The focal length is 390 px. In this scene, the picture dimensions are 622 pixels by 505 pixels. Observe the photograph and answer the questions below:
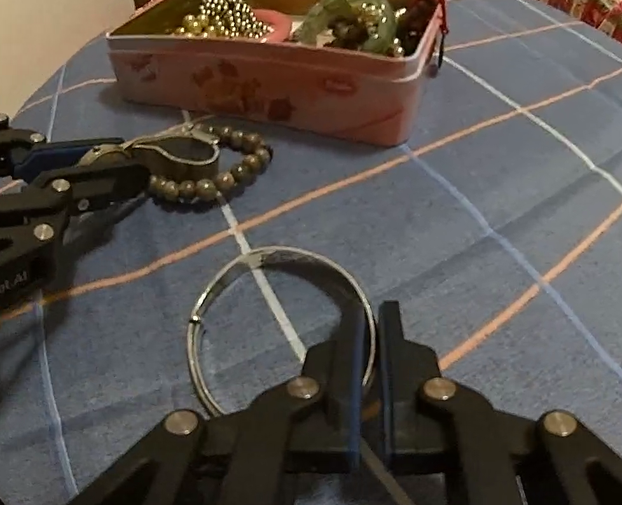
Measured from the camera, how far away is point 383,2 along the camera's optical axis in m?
0.199

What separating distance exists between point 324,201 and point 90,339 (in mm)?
114

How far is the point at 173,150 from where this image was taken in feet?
0.572

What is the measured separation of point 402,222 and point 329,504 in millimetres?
113

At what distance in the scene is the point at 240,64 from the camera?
0.594ft

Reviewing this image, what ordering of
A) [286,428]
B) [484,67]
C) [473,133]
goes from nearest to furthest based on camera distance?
[286,428], [473,133], [484,67]

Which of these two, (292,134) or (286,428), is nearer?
(286,428)

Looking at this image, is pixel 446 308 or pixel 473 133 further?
pixel 473 133

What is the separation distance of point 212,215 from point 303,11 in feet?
0.756

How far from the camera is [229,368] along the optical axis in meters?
0.127

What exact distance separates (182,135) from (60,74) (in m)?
0.193

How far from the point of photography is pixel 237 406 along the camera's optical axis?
0.389 feet

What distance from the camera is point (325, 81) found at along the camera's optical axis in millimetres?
172

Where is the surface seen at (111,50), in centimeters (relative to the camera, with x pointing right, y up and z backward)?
(-13.3, 12.3, -20.2)

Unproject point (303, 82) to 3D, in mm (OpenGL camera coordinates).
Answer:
(-6, 82, -177)

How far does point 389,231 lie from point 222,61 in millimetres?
123

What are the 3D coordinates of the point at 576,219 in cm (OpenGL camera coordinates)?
(12.5, 1.3, -15.4)

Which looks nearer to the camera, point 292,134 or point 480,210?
point 480,210

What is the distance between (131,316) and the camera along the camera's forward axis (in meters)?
0.138

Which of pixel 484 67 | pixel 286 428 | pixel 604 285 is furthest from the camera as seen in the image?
pixel 484 67

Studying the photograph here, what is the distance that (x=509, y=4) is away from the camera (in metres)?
0.320

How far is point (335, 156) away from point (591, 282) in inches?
5.26

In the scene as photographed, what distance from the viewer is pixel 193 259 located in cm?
15.5
